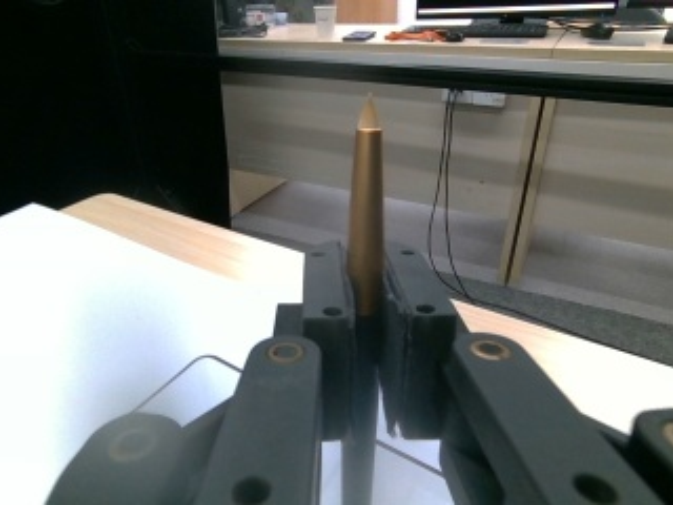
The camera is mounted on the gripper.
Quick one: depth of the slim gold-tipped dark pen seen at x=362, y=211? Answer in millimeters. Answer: 92 mm.
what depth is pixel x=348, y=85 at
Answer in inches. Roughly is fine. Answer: 58 in.
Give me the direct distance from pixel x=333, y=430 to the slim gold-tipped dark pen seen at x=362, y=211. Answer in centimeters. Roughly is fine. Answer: 4 cm.
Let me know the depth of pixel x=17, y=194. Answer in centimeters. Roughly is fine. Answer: 126 cm.
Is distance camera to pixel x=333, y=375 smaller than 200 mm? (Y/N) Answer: Y.
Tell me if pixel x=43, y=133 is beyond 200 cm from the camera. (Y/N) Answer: N.
